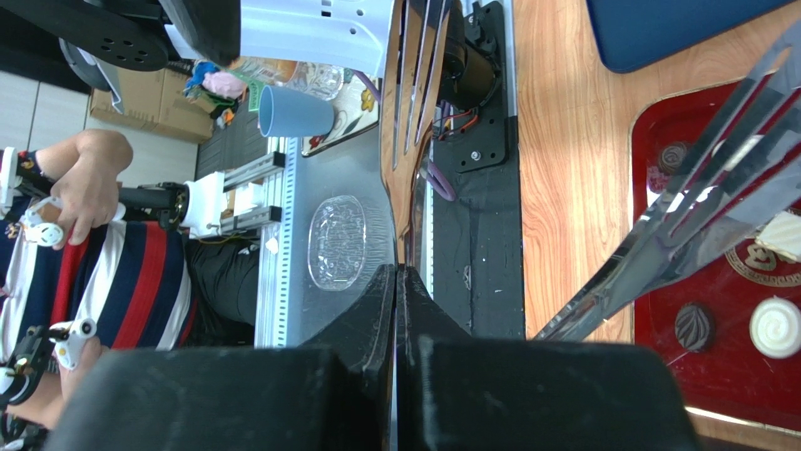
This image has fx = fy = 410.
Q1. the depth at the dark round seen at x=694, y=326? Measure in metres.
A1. 0.296 metres

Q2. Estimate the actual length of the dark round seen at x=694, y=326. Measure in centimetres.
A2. 3.6 centimetres

